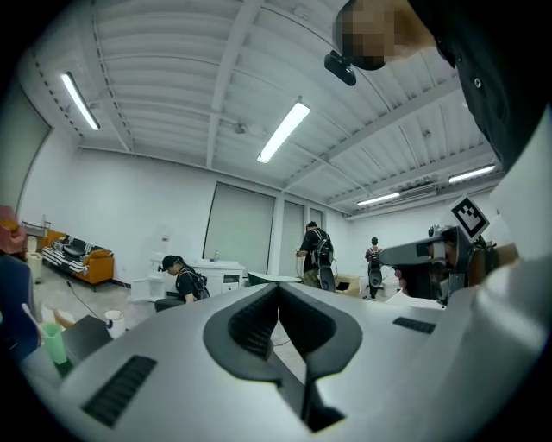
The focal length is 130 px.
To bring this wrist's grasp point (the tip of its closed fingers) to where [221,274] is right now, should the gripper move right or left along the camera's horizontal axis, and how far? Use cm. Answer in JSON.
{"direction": "left", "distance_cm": 93.1}

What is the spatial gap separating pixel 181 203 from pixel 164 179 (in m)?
0.651

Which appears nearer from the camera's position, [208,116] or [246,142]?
[208,116]

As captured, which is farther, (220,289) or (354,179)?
(354,179)

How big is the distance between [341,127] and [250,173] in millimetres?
2062

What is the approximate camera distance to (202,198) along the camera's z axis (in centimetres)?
253.5

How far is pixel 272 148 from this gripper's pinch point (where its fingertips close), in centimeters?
195.8

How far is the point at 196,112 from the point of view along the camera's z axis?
1366 mm

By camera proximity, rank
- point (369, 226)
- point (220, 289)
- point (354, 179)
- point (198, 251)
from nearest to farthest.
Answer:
point (220, 289) → point (198, 251) → point (354, 179) → point (369, 226)

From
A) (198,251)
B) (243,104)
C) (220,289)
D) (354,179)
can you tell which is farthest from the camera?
(354,179)

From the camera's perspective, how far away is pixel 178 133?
1.691 meters

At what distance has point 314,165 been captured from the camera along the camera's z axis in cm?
237.2

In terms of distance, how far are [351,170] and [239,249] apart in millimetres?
3029

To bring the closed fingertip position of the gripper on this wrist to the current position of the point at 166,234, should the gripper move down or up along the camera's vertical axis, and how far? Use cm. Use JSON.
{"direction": "down", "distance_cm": 18.0}

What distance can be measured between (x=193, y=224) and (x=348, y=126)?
3.171 m

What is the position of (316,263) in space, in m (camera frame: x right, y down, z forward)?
(0.618, 0.638, 1.822)

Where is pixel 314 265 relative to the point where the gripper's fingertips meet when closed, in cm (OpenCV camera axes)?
(58.2, 62.1, 174.4)

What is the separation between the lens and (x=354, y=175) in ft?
8.567

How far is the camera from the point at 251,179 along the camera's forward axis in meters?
2.888

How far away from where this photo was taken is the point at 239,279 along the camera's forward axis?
2.183 m

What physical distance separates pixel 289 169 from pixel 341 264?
3.760 m

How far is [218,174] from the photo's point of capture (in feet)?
9.106

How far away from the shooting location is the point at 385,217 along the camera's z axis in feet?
11.766

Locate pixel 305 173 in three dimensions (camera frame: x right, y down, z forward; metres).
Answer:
(0.642, -1.002, 2.603)

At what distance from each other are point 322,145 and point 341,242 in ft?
11.854

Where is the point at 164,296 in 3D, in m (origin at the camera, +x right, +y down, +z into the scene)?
(-1.892, 1.298, 1.626)
